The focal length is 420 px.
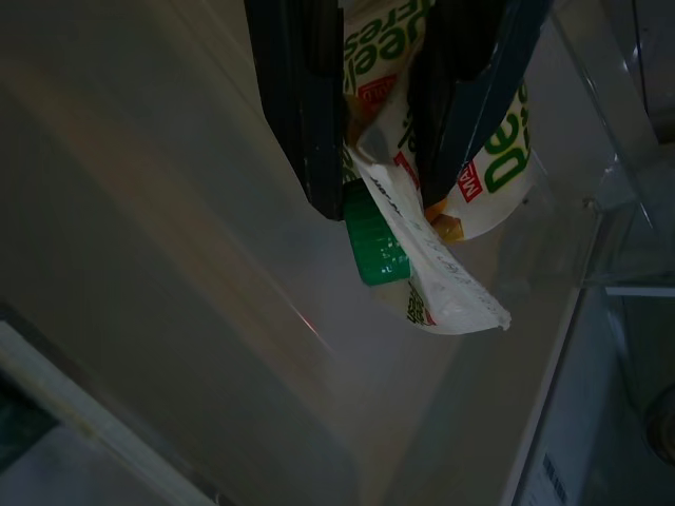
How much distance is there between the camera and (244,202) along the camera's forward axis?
0.667ft

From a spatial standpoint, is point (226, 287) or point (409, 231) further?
point (226, 287)

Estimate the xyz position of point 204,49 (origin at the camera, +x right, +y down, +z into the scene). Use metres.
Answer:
(-0.063, -0.099, 0.196)

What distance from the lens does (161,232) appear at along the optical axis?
0.181 m

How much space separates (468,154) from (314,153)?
0.029m

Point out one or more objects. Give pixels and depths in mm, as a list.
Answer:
- green cap (369, 237): 95 mm

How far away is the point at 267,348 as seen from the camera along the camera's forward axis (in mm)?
208

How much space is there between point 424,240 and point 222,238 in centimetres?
13.3

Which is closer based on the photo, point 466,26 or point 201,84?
point 466,26

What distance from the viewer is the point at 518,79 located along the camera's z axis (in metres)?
0.068

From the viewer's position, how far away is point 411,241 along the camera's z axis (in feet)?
0.284

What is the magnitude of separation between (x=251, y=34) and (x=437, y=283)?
0.060 m

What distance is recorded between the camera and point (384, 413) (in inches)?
9.66

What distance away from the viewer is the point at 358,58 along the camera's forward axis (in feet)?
0.323

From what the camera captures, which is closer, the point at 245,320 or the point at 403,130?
the point at 403,130

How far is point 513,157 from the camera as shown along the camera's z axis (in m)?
0.103

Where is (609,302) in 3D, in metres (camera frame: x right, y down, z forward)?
(0.256, 0.040, 0.395)

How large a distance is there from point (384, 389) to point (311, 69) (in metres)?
0.211
